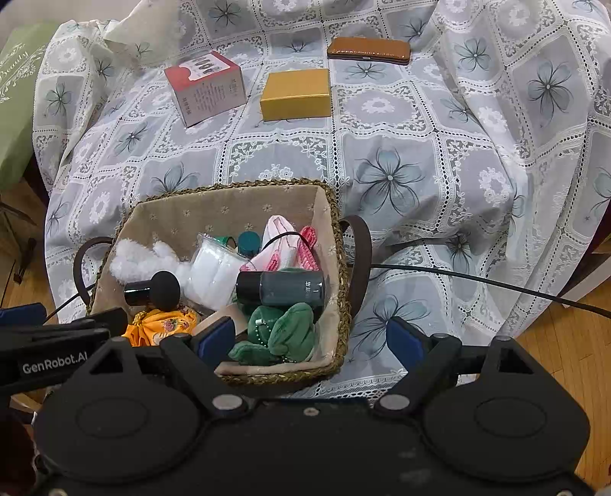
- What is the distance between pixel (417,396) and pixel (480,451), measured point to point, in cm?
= 2.4
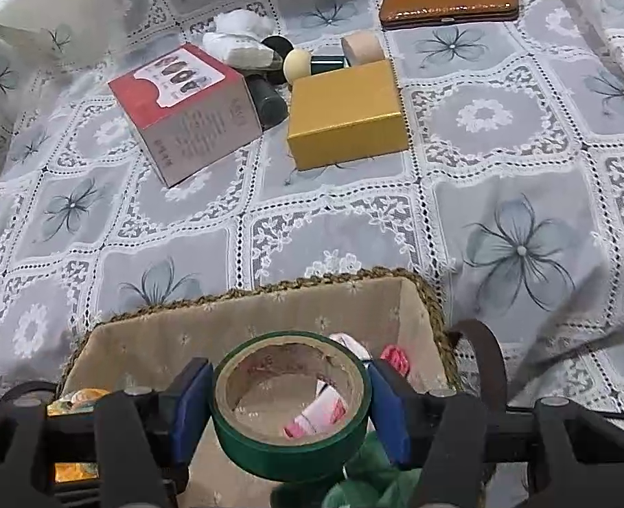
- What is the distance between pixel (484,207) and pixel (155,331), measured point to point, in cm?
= 22.8
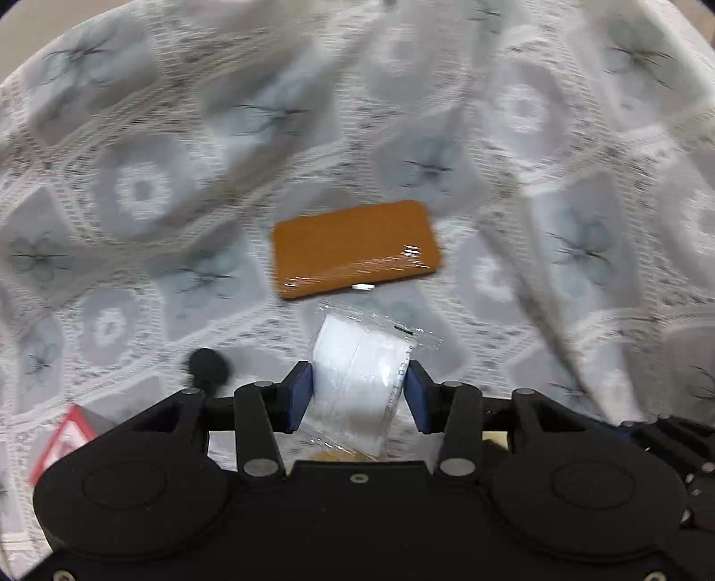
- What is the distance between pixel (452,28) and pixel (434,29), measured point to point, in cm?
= 2.0
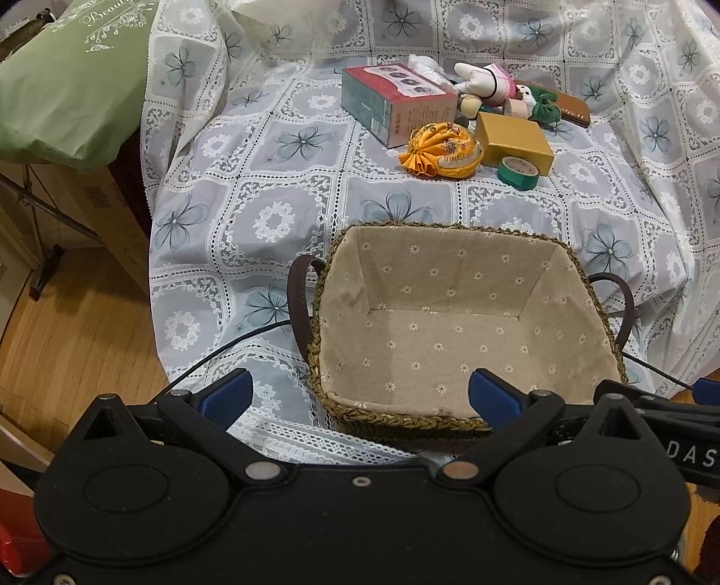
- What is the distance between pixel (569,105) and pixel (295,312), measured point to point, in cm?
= 57.7
